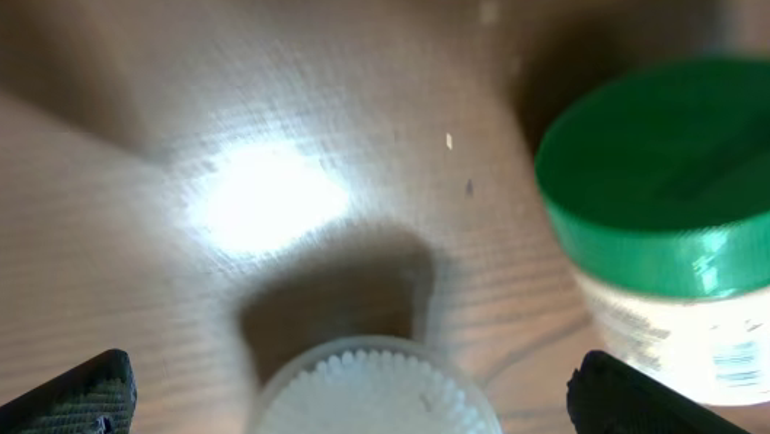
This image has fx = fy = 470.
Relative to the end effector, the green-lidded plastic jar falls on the right.
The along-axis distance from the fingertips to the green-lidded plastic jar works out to 1.4 inches.
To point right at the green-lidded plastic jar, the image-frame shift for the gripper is up.
